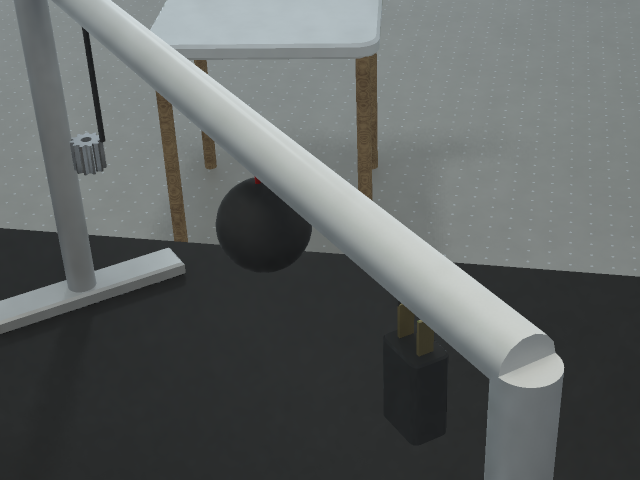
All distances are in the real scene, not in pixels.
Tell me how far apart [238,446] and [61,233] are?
8.87 inches

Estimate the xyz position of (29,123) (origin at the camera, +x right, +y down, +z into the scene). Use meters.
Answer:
(-0.750, -0.301, 2.834)

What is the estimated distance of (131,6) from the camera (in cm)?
357.1

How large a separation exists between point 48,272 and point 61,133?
0.520 ft

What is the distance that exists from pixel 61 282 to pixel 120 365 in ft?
0.36

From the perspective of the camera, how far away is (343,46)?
198.9 cm

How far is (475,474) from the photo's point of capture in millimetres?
676

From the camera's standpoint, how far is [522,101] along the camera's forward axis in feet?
9.31

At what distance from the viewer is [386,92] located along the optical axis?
2.92 meters

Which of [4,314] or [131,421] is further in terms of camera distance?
[4,314]

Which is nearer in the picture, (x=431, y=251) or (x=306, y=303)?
(x=431, y=251)

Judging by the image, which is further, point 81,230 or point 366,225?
point 81,230

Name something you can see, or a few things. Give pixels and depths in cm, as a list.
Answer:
- ball (260, 228): 46.6 cm

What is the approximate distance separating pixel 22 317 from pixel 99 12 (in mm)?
312

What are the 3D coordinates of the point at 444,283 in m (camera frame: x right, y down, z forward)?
(0.040, 0.014, 0.353)

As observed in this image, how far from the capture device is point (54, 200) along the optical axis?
2.631 ft

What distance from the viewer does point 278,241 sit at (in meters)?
0.47

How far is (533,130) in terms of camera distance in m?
2.69
